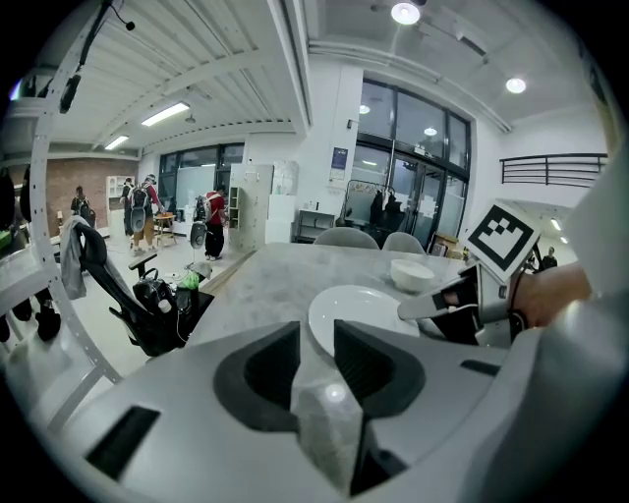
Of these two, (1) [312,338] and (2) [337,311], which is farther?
(2) [337,311]

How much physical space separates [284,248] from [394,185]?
374.3cm

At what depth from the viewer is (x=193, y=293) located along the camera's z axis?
0.66 meters

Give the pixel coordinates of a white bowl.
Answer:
(411, 273)

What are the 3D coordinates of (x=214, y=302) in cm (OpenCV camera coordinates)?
(-14.7, 7.6, 18.7)

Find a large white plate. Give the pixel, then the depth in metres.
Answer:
(359, 308), 0.215 metres

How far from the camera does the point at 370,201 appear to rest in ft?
10.45

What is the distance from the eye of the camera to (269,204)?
2668mm

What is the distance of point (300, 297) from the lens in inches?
9.27

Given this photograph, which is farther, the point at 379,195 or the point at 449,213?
the point at 449,213

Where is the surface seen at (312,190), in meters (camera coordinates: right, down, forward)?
(-0.075, -1.286, 3.031)

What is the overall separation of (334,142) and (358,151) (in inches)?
24.54

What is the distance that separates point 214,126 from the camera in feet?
8.19

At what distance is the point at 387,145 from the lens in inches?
112.09

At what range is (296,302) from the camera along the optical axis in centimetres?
22.1

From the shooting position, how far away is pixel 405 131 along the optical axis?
108.83 inches

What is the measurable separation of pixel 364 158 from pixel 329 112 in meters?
1.30

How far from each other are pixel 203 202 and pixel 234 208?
2.186ft

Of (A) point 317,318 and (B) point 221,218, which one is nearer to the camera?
(A) point 317,318
